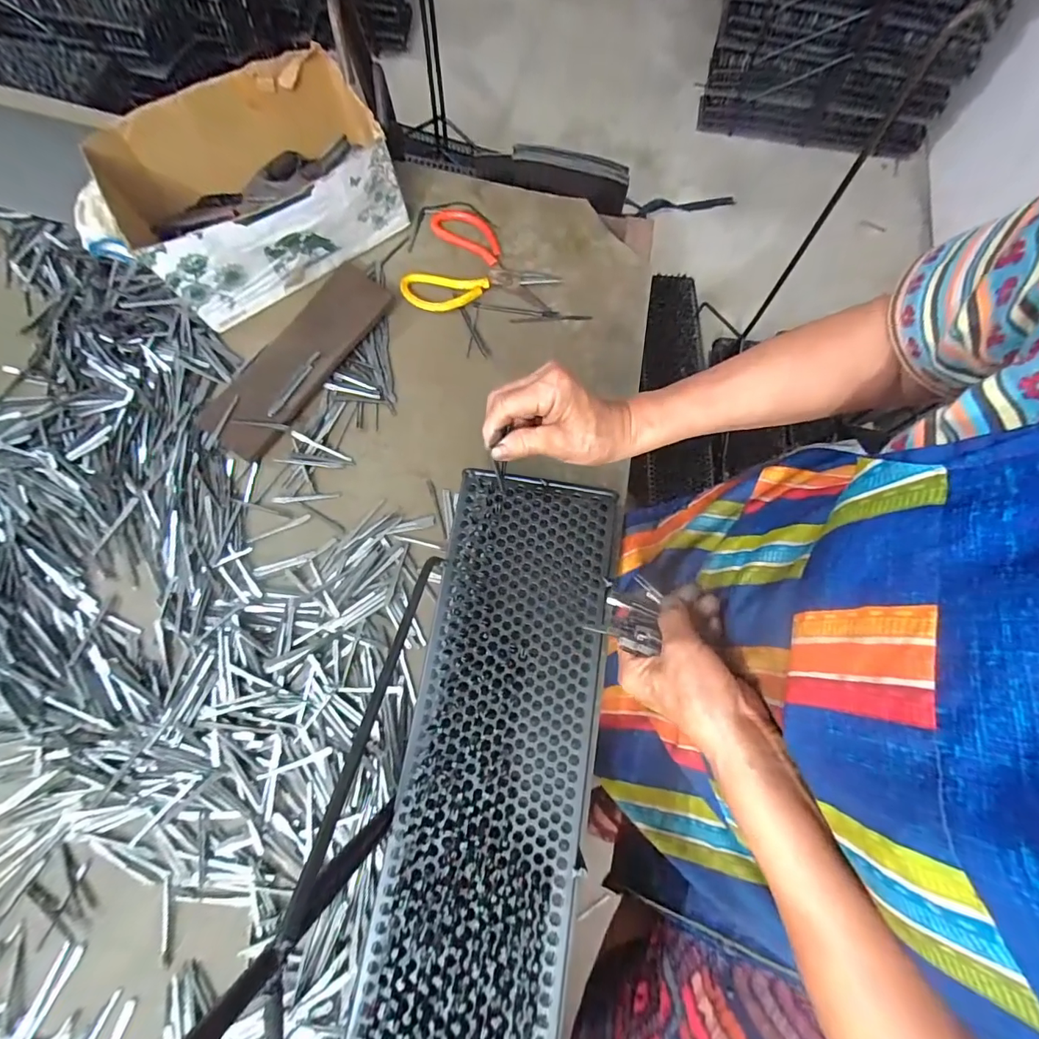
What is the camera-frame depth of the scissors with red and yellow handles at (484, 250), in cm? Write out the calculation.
Opposite edges: (400, 281), (562, 281)
Physical size across the view ≈ 20.5 cm
Size in pixels = 562 - 400 = 162 px
Focal length ≈ 470 px
Distance from the camera = focal length × physical size / size in pixels = 470 × 20.5 / 162 = 59.5 cm
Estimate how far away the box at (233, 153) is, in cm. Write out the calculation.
Opposite edges: (87, 249), (358, 96)
Physical size across the view ≈ 36.6 cm
Size in pixels = √((358 - 87)² + (249 - 96)²) = 311 px
Distance from the camera = focal length × physical size / size in pixels = 470 × 36.6 / 311 = 55.3 cm
